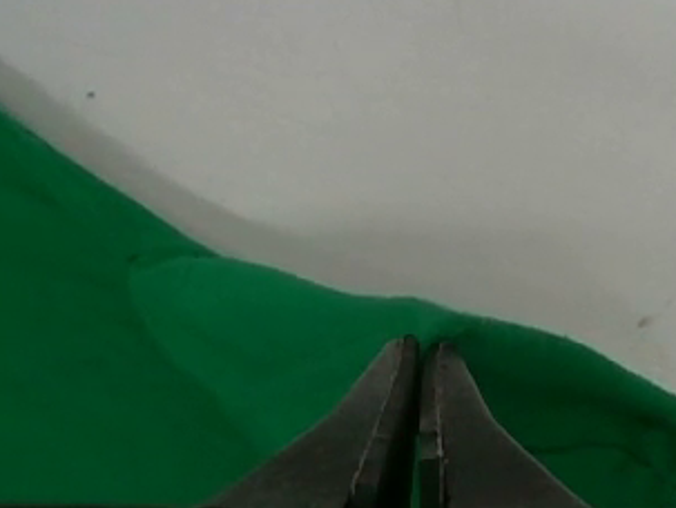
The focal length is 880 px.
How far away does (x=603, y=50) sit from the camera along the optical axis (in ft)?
1.142

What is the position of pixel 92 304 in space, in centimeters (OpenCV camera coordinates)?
(-10.2, 2.1, 38.4)

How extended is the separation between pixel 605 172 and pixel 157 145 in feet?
0.638

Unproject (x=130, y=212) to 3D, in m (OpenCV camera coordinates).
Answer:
(-0.086, -0.017, 0.382)

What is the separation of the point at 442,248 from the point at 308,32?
11.9 centimetres

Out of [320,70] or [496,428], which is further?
[320,70]

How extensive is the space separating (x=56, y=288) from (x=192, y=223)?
2.56 inches

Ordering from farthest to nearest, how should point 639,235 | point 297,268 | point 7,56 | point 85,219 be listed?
point 7,56 > point 85,219 > point 297,268 > point 639,235

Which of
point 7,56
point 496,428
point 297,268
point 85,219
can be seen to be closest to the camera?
point 496,428

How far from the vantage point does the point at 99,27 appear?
0.426m

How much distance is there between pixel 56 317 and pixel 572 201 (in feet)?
0.724

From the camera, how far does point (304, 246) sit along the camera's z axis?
363 millimetres

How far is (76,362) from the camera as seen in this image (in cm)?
37.9

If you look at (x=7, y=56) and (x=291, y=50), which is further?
(x=7, y=56)

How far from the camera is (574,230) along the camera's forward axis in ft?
1.086

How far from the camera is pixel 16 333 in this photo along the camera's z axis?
390 millimetres

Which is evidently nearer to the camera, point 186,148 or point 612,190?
point 612,190

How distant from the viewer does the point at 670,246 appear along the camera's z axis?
318 mm

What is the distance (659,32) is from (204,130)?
0.198 metres

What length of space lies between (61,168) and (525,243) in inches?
8.03

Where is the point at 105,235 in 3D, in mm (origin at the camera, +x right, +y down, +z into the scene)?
(-97, -8, 386)

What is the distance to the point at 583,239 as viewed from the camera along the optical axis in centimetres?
32.9

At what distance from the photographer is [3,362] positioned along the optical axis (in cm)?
38.8
